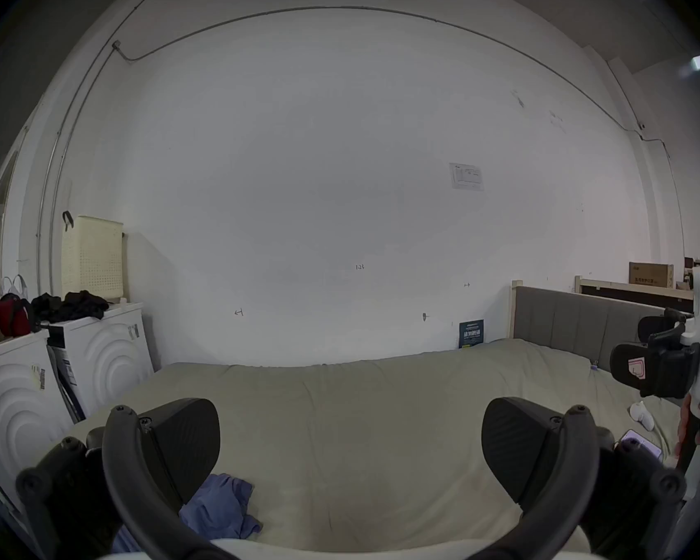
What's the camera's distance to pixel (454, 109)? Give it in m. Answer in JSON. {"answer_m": 1.172}
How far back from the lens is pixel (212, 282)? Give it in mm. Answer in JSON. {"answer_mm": 1116}
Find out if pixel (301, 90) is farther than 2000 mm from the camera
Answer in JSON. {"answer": false}
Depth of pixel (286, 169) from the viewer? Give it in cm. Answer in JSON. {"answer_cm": 112.3}
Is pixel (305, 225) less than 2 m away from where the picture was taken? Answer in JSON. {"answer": true}
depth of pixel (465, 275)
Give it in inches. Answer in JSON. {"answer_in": 48.4}
